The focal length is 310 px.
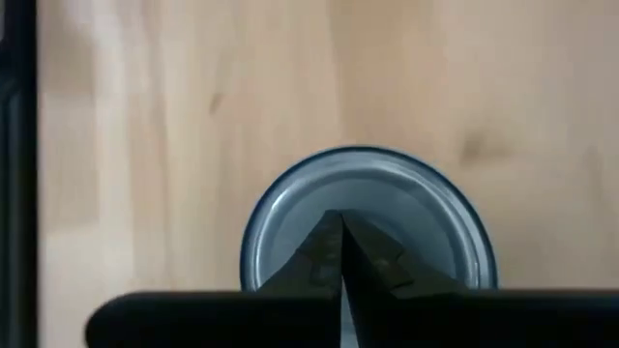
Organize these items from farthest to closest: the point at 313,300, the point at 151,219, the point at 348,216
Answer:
the point at 151,219 → the point at 348,216 → the point at 313,300

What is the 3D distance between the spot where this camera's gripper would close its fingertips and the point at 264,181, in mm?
42

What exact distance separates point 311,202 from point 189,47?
0.098 meters

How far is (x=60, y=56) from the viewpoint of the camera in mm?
163

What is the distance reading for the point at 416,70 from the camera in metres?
0.122

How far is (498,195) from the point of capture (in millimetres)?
114

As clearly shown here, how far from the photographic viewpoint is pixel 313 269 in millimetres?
66

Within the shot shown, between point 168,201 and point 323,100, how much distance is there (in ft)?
0.276

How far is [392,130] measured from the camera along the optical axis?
0.406 feet

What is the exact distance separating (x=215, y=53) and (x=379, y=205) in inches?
3.98

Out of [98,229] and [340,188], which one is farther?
[98,229]

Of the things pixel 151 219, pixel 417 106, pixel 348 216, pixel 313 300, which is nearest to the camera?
pixel 313 300

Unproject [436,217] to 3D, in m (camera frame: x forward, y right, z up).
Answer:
(0.095, 0.039, -0.013)

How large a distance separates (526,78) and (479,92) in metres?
0.016

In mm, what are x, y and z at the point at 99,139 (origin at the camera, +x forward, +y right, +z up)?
(155, -104, 18)

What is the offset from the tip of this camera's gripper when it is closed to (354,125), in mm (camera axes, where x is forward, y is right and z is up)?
(18, 8, 39)

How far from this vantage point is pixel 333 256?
72mm

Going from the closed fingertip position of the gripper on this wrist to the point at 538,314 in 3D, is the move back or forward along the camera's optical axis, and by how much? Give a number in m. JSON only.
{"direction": "back", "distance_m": 0.075}

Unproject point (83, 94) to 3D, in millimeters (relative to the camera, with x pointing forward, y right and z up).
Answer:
(158, -114, 41)

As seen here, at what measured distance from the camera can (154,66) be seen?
0.149 m

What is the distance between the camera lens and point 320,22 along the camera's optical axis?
0.132 meters

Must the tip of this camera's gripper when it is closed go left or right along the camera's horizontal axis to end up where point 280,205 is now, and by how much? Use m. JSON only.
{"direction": "left", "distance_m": 0.020}

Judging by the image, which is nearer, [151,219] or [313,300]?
[313,300]

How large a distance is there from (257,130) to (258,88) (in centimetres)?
1.9

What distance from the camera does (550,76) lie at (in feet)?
0.367

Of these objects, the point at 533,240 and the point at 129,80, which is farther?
the point at 129,80
